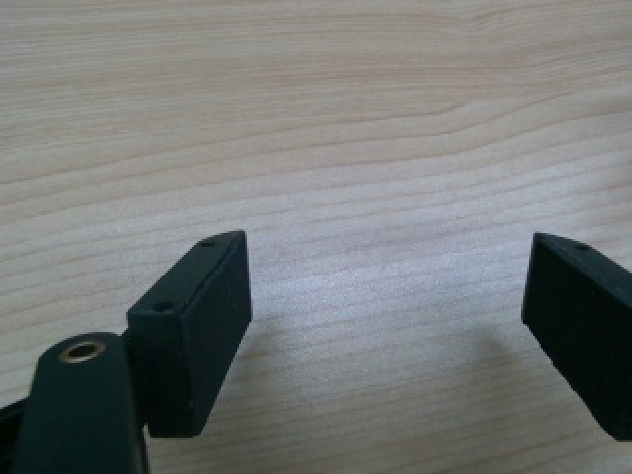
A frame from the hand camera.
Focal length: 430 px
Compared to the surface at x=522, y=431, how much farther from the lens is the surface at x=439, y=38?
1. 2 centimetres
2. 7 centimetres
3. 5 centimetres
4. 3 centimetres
2
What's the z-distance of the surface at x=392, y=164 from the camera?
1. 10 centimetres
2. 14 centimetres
2
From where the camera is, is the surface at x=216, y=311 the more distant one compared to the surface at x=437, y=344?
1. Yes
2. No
2
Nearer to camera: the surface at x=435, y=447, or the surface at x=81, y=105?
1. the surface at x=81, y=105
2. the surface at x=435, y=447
2
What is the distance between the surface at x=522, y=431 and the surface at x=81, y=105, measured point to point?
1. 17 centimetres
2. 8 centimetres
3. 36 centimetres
1
